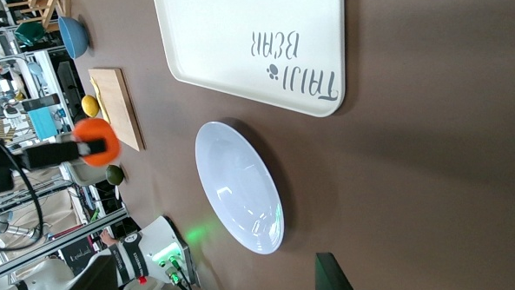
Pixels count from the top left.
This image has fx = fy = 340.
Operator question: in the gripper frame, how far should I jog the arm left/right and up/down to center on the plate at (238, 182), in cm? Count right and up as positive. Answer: (1.3, -6.4)
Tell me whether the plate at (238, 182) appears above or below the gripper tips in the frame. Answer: above
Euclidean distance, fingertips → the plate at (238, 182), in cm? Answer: 39.7
